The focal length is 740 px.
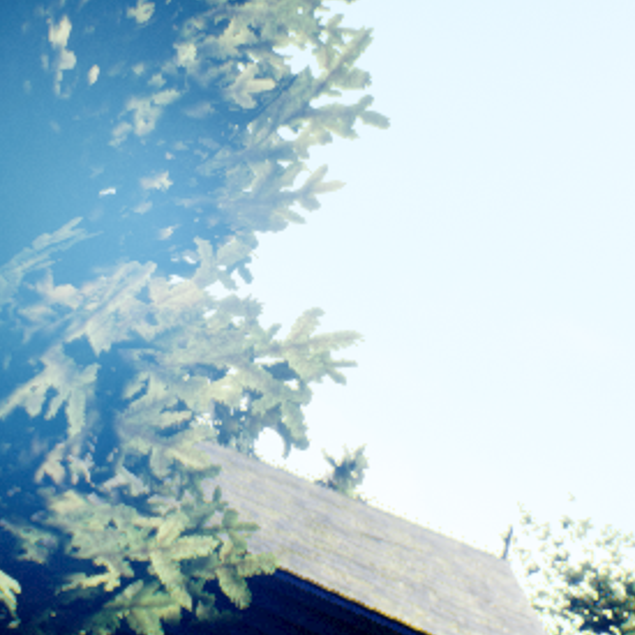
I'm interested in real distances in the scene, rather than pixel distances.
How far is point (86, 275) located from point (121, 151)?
1.41 meters

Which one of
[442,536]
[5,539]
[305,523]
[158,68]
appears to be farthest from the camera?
[442,536]

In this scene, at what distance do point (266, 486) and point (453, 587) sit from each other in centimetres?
361

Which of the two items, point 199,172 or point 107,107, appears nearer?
point 107,107

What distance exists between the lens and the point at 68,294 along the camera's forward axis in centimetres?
684

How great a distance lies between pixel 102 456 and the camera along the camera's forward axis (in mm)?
6772

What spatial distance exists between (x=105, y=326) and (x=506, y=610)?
27.2 feet

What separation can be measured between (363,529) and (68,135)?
28.0 feet

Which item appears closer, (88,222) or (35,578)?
(35,578)

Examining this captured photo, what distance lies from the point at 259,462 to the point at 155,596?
9726 millimetres

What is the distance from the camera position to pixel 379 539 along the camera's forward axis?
12.4m

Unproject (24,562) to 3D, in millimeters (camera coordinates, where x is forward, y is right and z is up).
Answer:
(6134, -2449, -2008)

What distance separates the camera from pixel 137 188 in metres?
7.09

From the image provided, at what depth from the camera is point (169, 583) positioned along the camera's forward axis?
608 centimetres

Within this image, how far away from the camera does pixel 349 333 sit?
22.5 ft

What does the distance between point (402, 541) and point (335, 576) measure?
12.9 ft

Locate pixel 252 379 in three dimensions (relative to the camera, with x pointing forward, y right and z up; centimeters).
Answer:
(669, -60, -54)

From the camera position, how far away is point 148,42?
7.66m

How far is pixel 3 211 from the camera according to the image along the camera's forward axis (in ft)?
24.5

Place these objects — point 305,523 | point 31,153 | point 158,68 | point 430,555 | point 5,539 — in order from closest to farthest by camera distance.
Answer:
1. point 5,539
2. point 31,153
3. point 158,68
4. point 305,523
5. point 430,555

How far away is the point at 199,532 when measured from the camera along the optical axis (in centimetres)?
771

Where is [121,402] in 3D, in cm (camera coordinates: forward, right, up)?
(721, -195, -82)

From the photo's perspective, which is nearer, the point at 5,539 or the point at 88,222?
the point at 5,539
